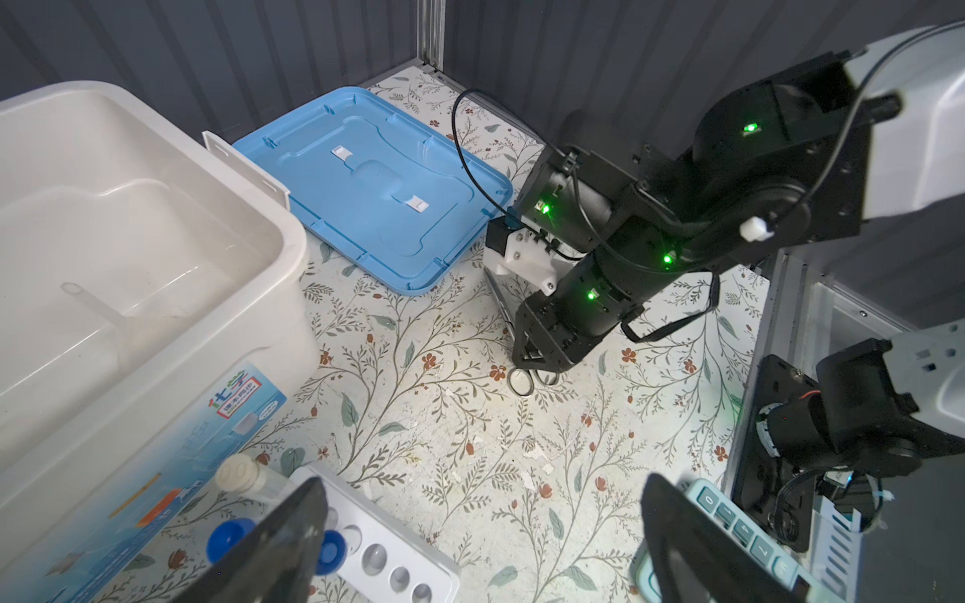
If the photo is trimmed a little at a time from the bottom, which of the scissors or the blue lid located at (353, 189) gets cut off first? the scissors
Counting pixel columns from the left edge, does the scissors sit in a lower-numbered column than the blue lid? no
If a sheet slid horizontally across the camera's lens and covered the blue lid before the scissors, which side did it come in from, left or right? left
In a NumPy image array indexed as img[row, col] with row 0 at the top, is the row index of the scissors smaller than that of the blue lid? no
